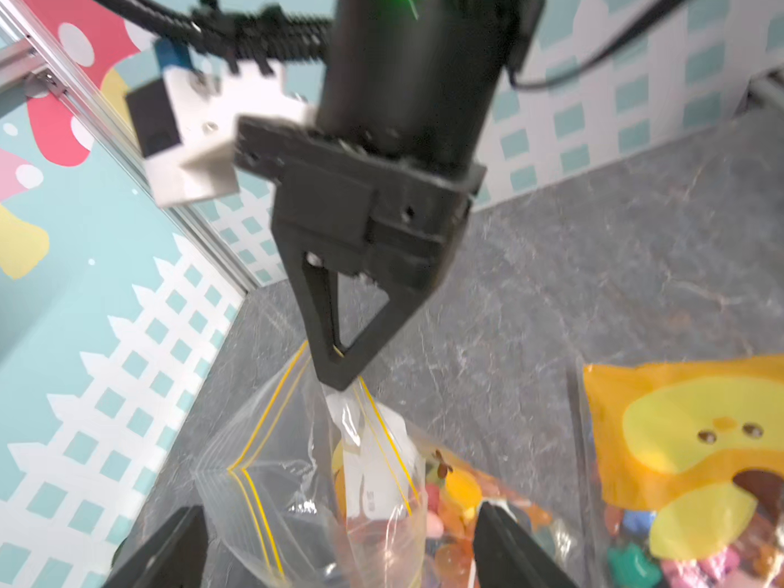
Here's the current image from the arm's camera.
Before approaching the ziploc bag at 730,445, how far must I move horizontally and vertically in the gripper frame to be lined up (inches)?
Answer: right: 8.3 inches and down: 2.4 inches
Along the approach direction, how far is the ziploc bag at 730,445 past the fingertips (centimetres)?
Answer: about 8.6 centimetres
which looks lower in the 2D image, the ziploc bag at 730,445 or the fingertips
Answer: the fingertips
